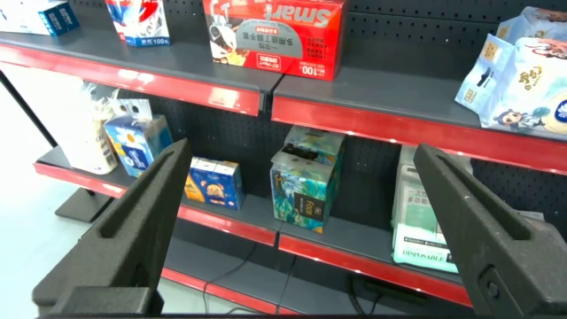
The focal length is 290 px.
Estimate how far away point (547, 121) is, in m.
0.365
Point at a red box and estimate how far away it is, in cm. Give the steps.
Position in the image: (278, 35)
Edge pixels: (210, 40), (341, 40)
Span in the image = 341 - 210 = 131 px
Actual span: about 23.1 cm
Distance = focal length * actual span / span in the image = 290 * 23.1 / 131 = 51.1 cm
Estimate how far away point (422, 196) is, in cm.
67.3
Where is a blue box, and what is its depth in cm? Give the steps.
Position in the image: (140, 136)
Edge pixels: (116, 151), (167, 126)
Span in the image = sqrt((167 - 116)^2 + (151 - 126)^2) = 57 px
Actual span: about 14.8 cm
Distance = focal length * actual span / span in the image = 290 * 14.8 / 57 = 75.3 cm
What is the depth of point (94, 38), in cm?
62.8
